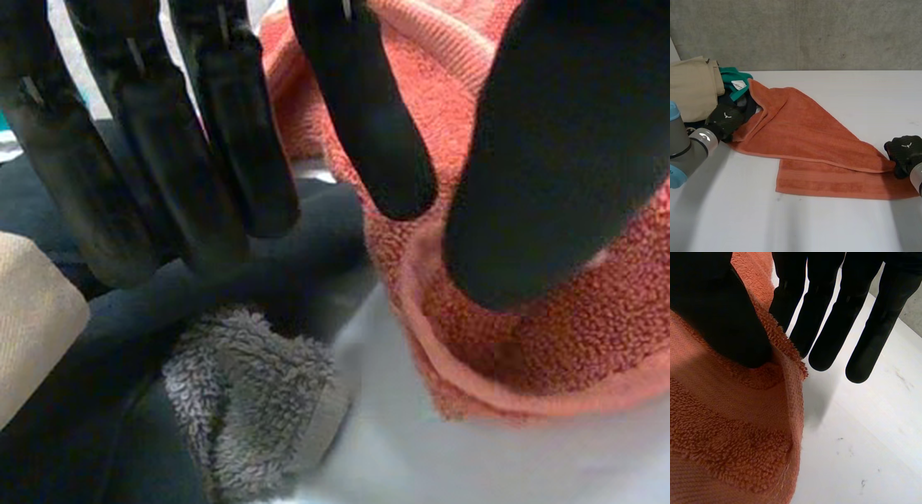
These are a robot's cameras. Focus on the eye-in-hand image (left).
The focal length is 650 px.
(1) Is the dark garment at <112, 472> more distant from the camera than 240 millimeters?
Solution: nope
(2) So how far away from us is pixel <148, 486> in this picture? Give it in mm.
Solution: It's 150 millimeters away.
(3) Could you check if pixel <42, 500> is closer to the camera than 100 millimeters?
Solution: nope
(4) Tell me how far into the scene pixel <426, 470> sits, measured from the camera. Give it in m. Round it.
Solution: It's 0.15 meters away.
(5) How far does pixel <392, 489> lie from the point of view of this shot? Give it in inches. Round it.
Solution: It's 6 inches away.
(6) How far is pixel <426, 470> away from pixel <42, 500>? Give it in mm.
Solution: Around 88 millimeters, point to point.
